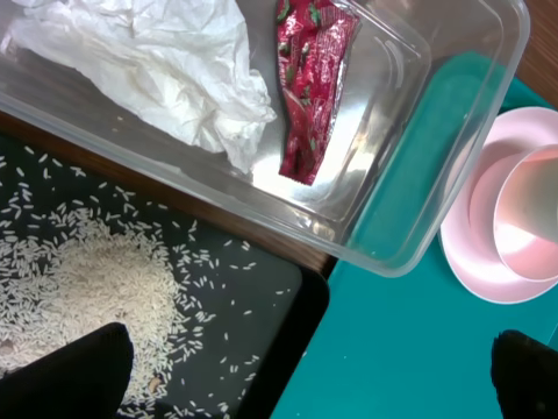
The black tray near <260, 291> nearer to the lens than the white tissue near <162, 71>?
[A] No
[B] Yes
A
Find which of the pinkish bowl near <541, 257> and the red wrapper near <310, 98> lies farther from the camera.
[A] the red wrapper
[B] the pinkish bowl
B
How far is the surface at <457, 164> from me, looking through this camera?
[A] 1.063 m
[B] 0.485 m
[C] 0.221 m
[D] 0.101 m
C
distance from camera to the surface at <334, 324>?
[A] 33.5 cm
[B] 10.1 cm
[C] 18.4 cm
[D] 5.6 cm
A
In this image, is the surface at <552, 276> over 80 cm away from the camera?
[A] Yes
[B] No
B
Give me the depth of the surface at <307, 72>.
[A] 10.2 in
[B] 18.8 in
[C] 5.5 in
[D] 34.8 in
A
